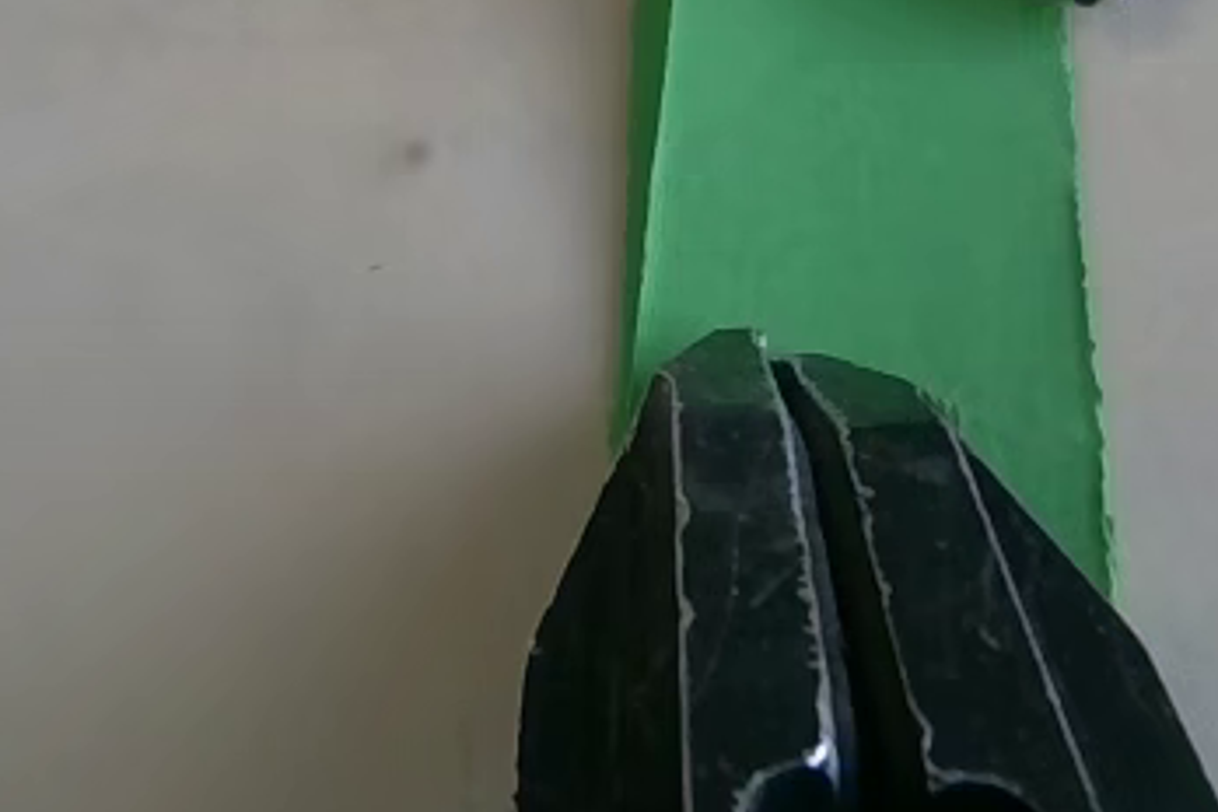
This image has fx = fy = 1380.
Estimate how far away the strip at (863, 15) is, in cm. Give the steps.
Physical size ≈ 3.8 cm
Endpoints: (635, 7), (1069, 24)
Apparent size = sqrt((1069 - 635)^2 + (24 - 7)^2) = 434 px
Depth = focal length * physical size / apparent size = 1380 * 3.8 / 434 = 12.1 cm
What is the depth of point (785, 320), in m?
0.10
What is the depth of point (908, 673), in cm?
6.2
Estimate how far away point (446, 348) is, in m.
0.11
